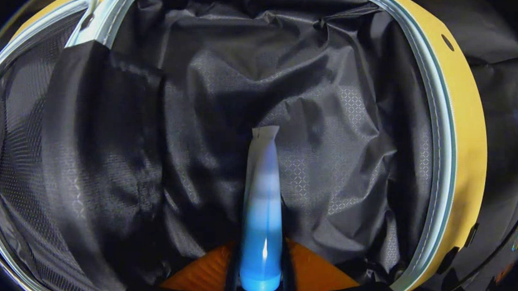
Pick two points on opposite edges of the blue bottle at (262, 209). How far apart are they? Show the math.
Real size ≈ 2.2 cm
Edge pixels: (243, 209), (280, 210)
Size in pixels = √((280 - 243)² + (210 - 209)²) = 37 px
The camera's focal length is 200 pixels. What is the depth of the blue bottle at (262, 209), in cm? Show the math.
Distance from the camera = focal length × real size / size in pixels = 200 × 2.2 / 37 = 11.9 cm
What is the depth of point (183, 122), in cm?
12.9
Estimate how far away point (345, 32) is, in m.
0.153
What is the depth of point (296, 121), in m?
0.145
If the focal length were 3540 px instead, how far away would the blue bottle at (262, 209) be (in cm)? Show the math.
Distance from the camera = focal length × real size / size in pixels = 3540 × 2.2 / 37 = 210.5 cm
